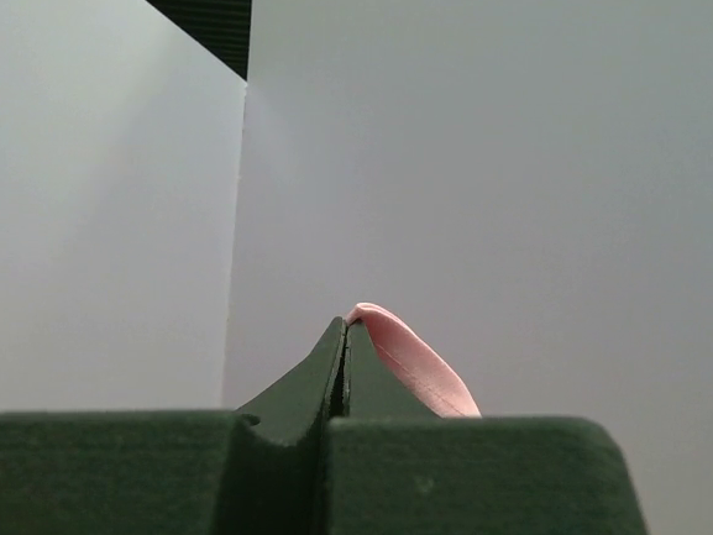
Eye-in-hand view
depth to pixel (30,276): 460 millimetres
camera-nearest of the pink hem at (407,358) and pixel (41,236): the pink hem at (407,358)
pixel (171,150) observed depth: 616 millimetres
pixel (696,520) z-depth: 572 millimetres
